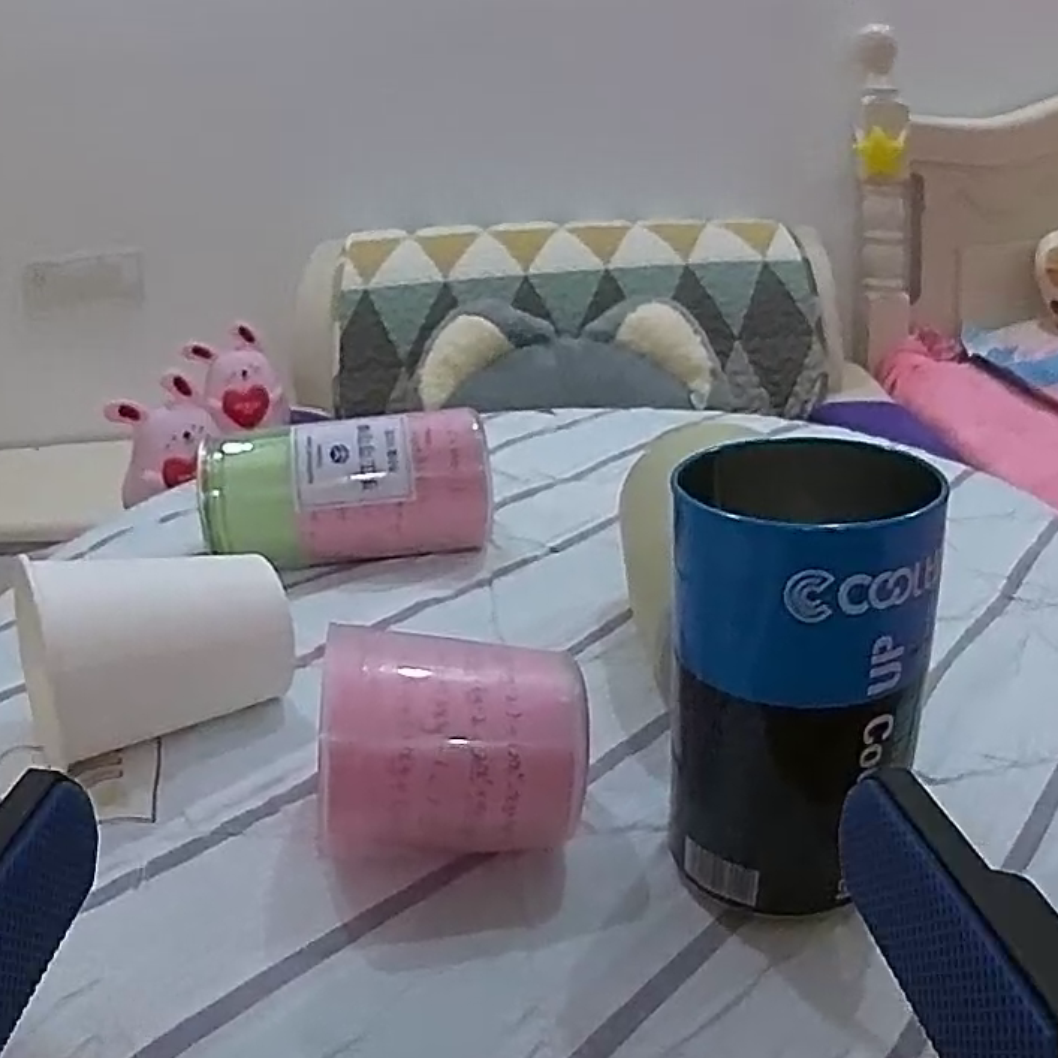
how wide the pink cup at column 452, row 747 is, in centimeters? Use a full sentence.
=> The estimated width of the pink cup at column 452, row 747 is 7 centimeters.
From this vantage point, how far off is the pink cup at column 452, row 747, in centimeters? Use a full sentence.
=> The pink cup at column 452, row 747 is at a depth of 22 centimeters.
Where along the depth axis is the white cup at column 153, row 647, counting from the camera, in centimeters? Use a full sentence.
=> Seen from the camera, the white cup at column 153, row 647 lies at a depth of 28 centimeters.
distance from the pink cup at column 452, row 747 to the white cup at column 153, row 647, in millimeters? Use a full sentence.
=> The straight-line distance between the pink cup at column 452, row 747 and the white cup at column 153, row 647 is 112 millimeters.
